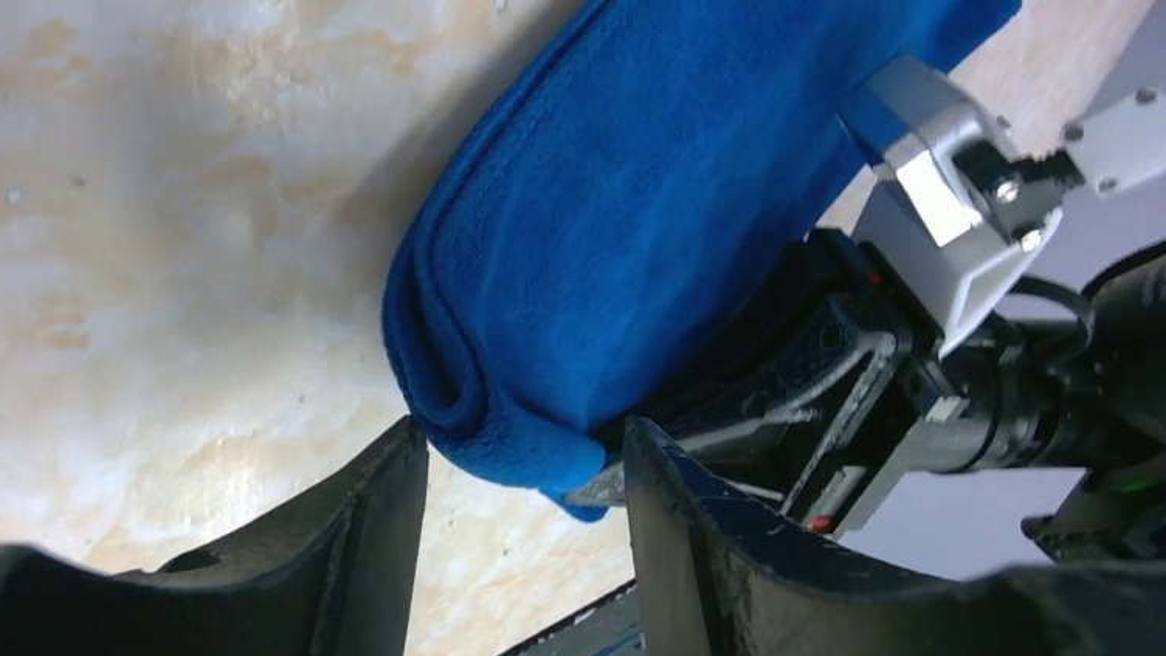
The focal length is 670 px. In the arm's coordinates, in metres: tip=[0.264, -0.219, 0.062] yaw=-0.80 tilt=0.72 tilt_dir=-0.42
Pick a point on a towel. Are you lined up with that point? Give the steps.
Towel: at (656, 157)
Spot straight below the gripper: (427, 352)
Error right in the image ≈ 0.082 m
Error up in the image ≈ 0.034 m
Image right, in the arm's axes = (cos(yaw), sin(yaw)) = (cos(-0.80), sin(-0.80)) = (0.697, -0.717)
Image up, in the arm's axes = (-sin(yaw), cos(yaw)) = (0.717, 0.697)
Move = error right × image right + error up × image up = 0.082 × (0.697, -0.717) + 0.034 × (0.717, 0.697) = (0.082, -0.035) m
New position = tip + move = (0.264, -0.219) + (0.082, -0.035) = (0.346, -0.254) m
Length of the move = √(0.082² + (-0.035)²) = 0.089 m
Lined up (within 0.02 m)? 0.089 ≥ 0.02, so no
